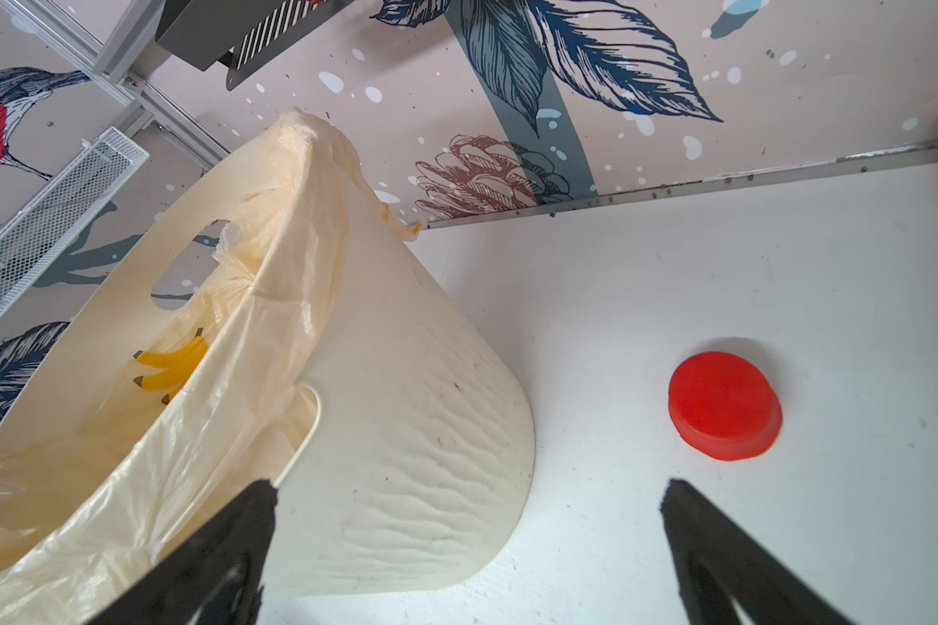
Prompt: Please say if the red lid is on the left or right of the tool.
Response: Right.

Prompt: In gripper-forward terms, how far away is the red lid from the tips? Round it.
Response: Around 15 cm.

